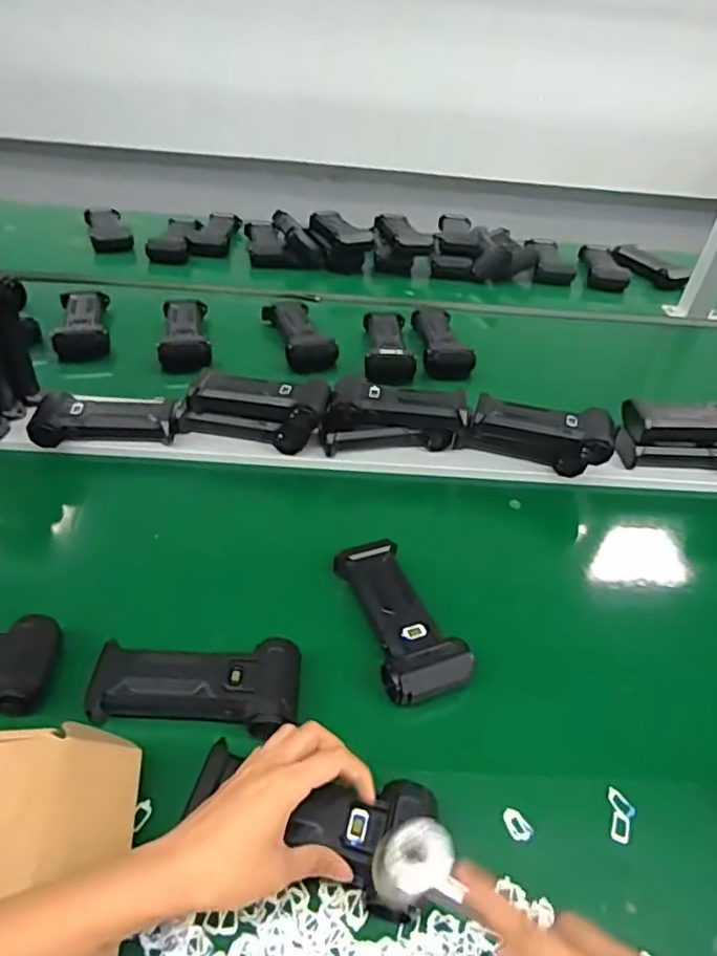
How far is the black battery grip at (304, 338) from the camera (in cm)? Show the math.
Edges: (282, 301), (322, 372)
Real size ≈ 12.4 cm
Size in the image = √((322 - 282)² + (372 - 301)²) = 81 px
Focal length ≈ 610 px
Depth = focal length · real size / size in the image = 610 · 12.4 / 81 = 93.4 cm
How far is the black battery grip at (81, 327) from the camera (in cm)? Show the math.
Edges: (79, 291), (79, 363)
Real size ≈ 10.7 cm
Size in the image = 363 - 291 = 72 px
Depth = focal length · real size / size in the image = 610 · 10.7 / 72 = 90.7 cm
